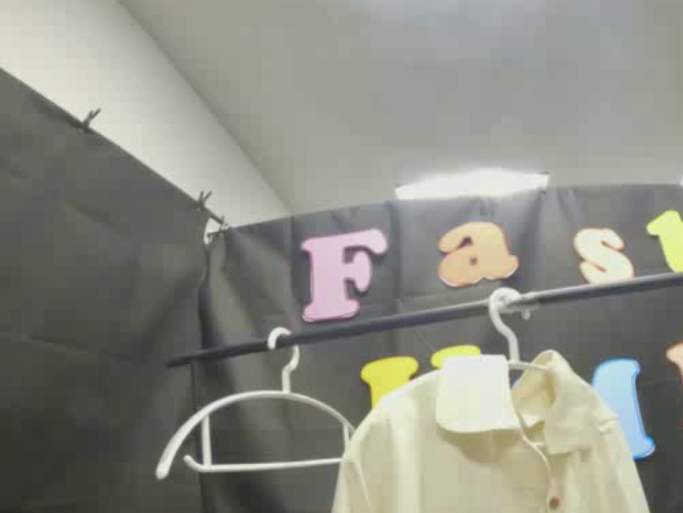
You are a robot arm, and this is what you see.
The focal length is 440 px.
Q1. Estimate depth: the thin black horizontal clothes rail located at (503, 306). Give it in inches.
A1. The depth is 20.5 in.

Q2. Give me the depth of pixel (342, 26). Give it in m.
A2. Estimated at 2.005 m.

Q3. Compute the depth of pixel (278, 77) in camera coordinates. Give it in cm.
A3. The depth is 240.1 cm.

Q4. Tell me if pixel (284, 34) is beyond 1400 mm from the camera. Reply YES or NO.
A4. YES

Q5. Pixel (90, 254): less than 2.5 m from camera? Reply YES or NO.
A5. YES

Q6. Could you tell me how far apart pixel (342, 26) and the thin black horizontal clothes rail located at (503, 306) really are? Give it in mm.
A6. Somewhere around 2098 mm.

